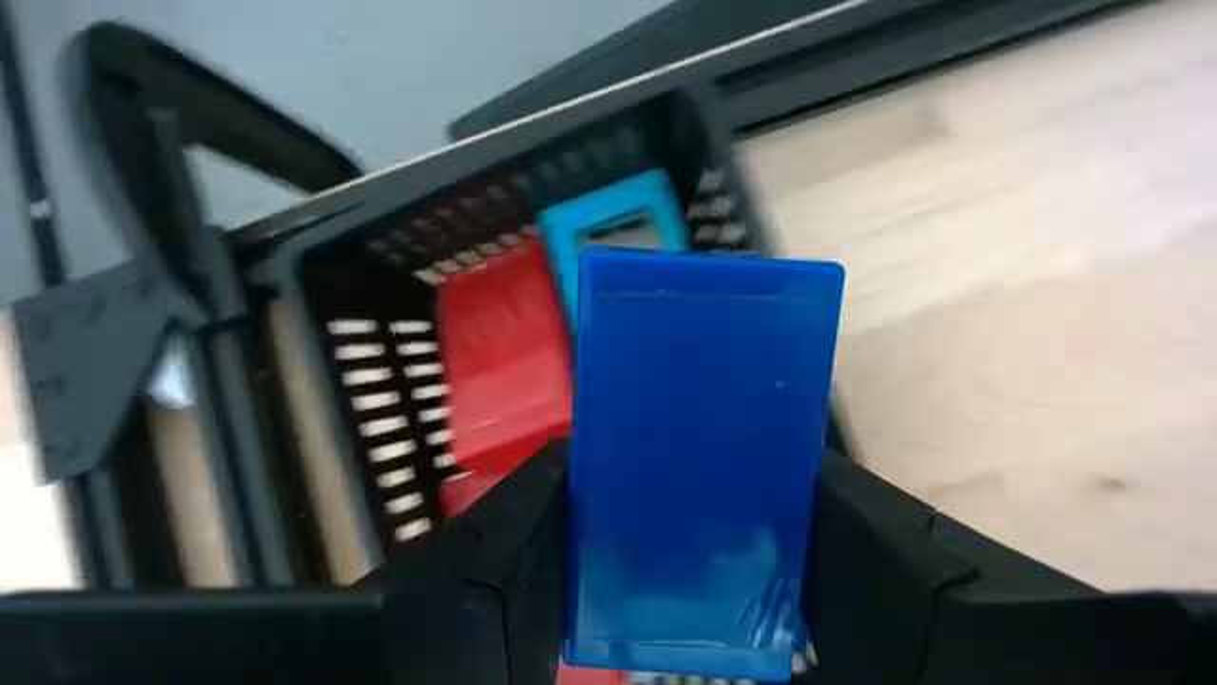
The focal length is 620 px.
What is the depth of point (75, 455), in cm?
18.7
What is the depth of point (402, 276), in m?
0.170
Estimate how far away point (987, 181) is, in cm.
17.1
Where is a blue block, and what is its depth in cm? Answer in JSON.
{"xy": [708, 330], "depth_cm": 7.9}
